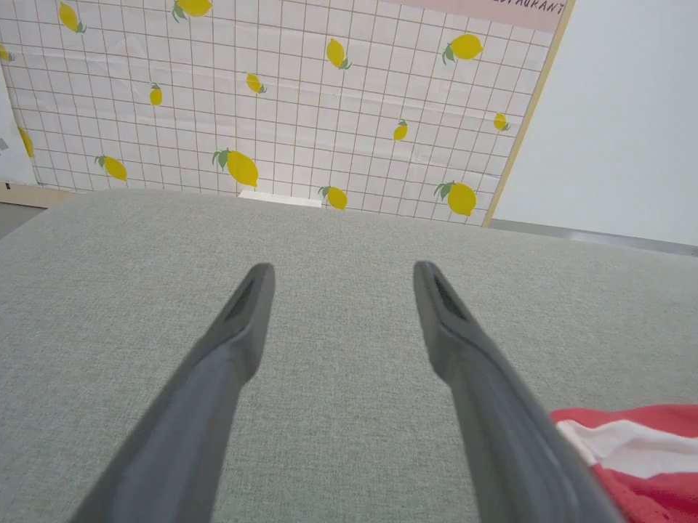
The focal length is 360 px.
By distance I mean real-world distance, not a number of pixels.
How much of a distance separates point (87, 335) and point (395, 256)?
26.1 cm

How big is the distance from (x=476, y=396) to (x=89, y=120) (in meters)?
1.073

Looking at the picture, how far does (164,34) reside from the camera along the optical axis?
724mm

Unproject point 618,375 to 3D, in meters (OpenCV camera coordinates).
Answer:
(0.197, 0.084, 0.267)

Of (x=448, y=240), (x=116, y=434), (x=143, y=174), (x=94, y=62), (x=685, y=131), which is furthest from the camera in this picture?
(x=685, y=131)

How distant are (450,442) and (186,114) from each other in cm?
89.4

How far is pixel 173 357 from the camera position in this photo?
0.219 m

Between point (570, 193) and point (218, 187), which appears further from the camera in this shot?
point (570, 193)

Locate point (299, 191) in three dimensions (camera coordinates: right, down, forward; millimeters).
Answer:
(-136, -192, 950)

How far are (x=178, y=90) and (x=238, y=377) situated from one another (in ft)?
2.994

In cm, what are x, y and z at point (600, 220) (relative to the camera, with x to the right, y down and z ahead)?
(84.3, -13.9, 121.8)

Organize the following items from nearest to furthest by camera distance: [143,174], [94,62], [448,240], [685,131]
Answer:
[448,240] < [94,62] < [143,174] < [685,131]

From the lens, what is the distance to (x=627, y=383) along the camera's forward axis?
26.3 cm

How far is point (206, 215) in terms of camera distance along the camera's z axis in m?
0.381

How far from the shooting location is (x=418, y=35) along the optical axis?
754 mm

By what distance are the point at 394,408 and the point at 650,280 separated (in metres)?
0.375

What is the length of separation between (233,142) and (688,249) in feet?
5.193

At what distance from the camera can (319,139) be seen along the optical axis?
871mm

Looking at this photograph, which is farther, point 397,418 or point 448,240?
point 448,240

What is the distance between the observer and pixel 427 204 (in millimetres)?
978

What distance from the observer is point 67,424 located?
6.94 inches

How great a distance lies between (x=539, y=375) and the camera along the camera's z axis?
0.255 metres

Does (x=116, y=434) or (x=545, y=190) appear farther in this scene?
(x=545, y=190)
